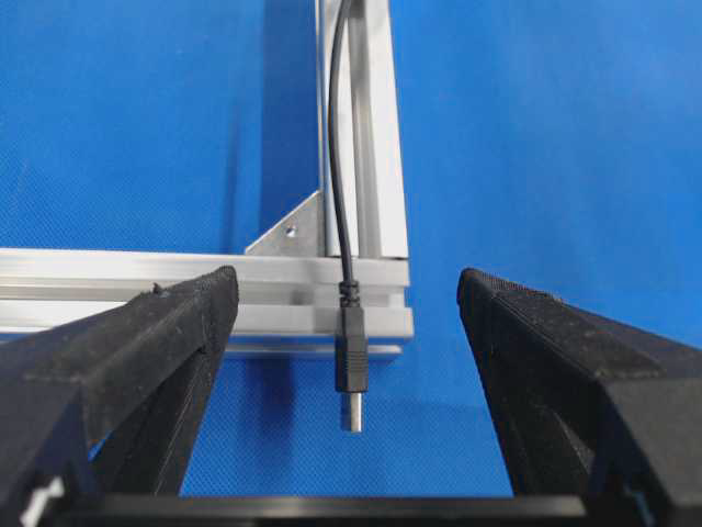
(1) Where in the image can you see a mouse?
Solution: The camera can't see the mouse from here.
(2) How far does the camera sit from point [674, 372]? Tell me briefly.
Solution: In camera coordinates, point [674, 372] has a depth of 8.6 centimeters.
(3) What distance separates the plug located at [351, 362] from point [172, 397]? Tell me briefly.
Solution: The vector from the plug located at [351, 362] to point [172, 397] has a length of 9.8 centimeters.
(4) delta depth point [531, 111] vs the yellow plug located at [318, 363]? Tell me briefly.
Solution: There isn't a yellow plug in this view.
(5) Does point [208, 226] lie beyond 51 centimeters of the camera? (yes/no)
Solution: no
